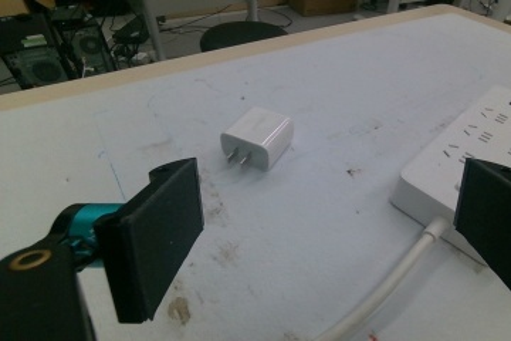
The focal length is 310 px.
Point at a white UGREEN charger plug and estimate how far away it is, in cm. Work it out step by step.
Pixel: (257, 138)
Endpoints: (228, 129), (286, 147)
Size in pixels = sqrt((286 - 228)^2 + (147 - 129)^2) = 61 px
Actual size: about 5.3 cm
Depth = focal length * actual size / size in pixels = 310 * 5.3 / 61 = 26.9 cm
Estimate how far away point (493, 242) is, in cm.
8.3
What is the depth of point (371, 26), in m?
0.537
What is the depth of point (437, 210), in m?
0.217
